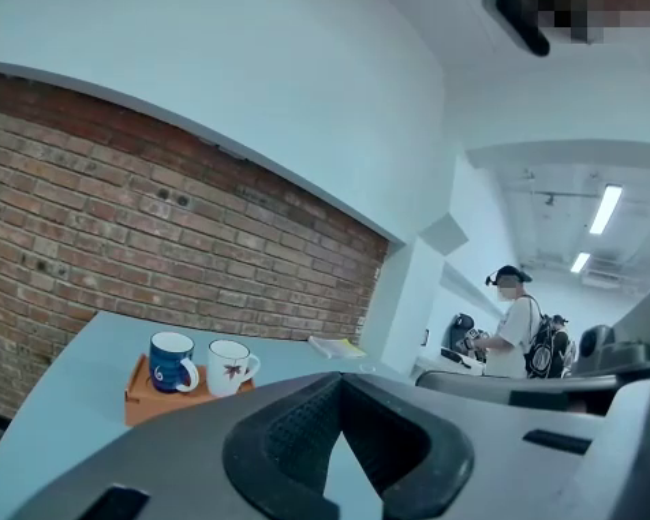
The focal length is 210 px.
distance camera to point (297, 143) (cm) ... 68.8
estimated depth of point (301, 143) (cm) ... 69.5
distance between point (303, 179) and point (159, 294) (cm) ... 65.1
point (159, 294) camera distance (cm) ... 59.7
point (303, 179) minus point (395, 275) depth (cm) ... -38.0
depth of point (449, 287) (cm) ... 178.8
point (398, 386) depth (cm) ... 8.4
